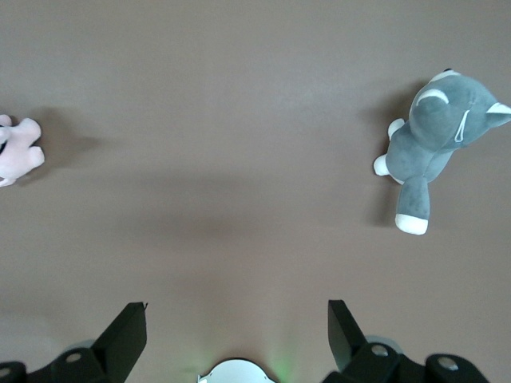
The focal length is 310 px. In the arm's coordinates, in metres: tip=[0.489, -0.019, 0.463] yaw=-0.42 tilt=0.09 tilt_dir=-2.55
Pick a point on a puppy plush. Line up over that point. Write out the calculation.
Puppy plush: at (453, 111)
Spot straight below the gripper: (260, 178)
Error right in the picture: about 0.284 m
Error up in the picture: about 0.119 m
Picture right, in the arm's axes = (cos(yaw), sin(yaw)) = (cos(-0.42), sin(-0.42)) = (0.913, -0.408)
Picture up, in the arm's axes = (-sin(yaw), cos(yaw)) = (0.408, 0.913)
Move = error right * picture right + error up * picture up = 0.284 * (0.913, -0.408) + 0.119 * (0.408, 0.913) = (0.308, -0.007) m
Target = tip + move = (0.489, -0.019) + (0.308, -0.007) = (0.797, -0.026) m
Distance to move = sqrt(0.308^2 + (-0.007)^2) = 0.308 m
Already lined up (within 0.02 m)? 0.308 >= 0.02, so no
